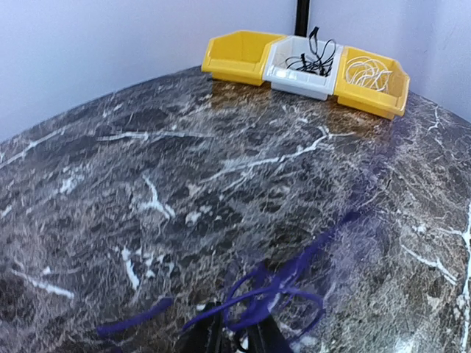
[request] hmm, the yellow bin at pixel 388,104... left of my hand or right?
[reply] right
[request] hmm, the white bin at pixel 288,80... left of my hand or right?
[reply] right
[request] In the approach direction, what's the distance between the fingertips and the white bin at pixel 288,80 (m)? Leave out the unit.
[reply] 0.356
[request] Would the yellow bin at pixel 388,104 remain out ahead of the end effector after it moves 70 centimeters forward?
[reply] No
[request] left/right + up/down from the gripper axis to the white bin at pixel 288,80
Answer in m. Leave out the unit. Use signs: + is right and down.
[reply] [0.093, -0.076]
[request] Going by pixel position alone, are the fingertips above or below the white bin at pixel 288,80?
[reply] Below
